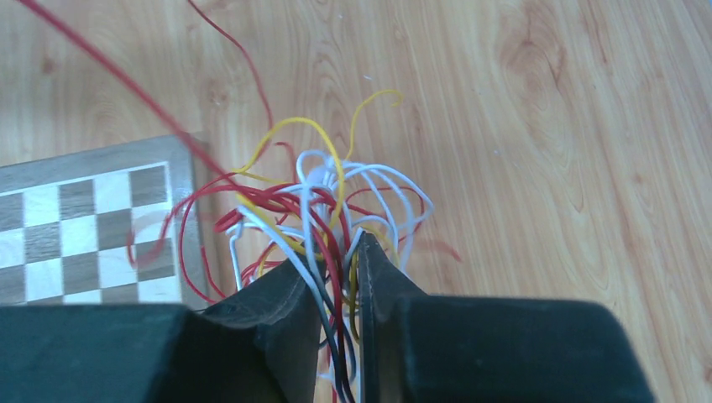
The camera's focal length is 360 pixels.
> is the chessboard near (82, 197) on the gripper's right side
True or false?
False
> Distance from the jaw tips to the chessboard near (82, 197) along the approach axis, in centimeters?
10.5
